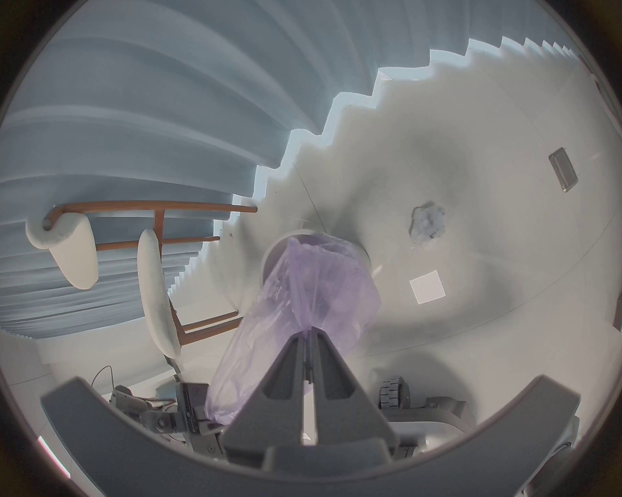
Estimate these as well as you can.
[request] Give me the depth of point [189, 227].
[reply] About 0.75 m.
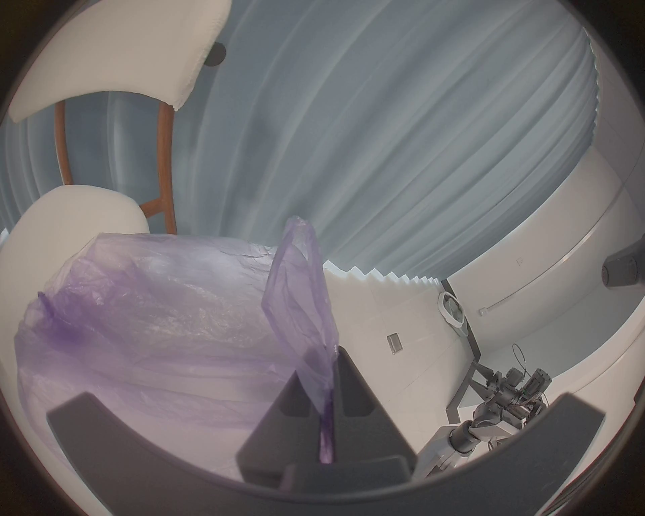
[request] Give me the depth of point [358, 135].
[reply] About 0.38 m.
